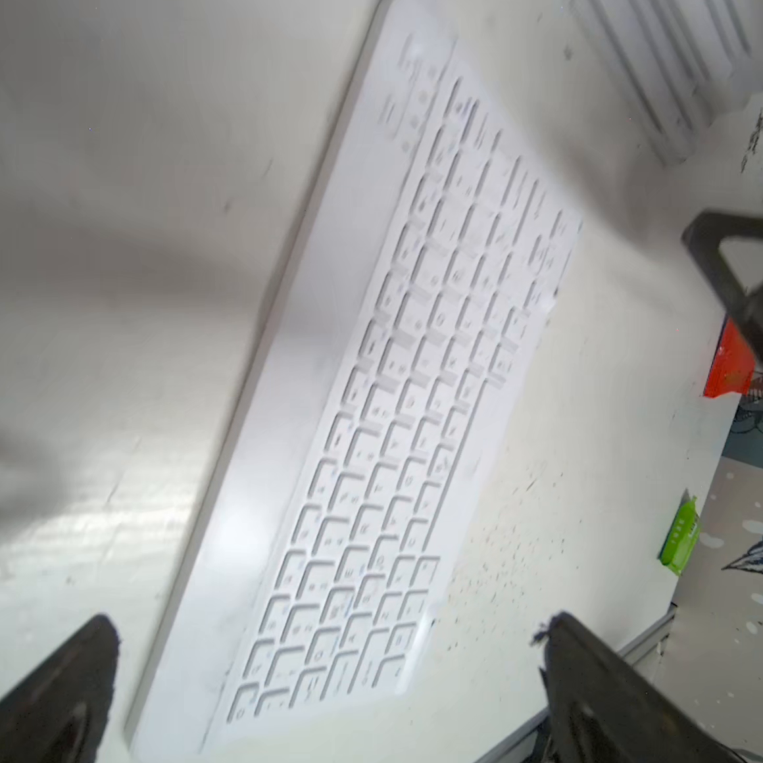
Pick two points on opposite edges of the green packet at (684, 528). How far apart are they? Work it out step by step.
Actual size: about 7.7 cm
Opposite edges: (669, 569), (695, 502)
Apparent size = sqrt((695 - 669)^2 + (569 - 502)^2) = 72 px
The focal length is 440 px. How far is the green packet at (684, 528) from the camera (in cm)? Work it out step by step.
Distance = focal length * actual size / apparent size = 440 * 7.7 / 72 = 47.1 cm
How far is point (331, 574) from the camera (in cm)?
18.2
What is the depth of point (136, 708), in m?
0.14
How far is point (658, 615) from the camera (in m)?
0.59
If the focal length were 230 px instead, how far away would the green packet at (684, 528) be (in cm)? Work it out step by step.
Distance = focal length * actual size / apparent size = 230 * 7.7 / 72 = 24.6 cm
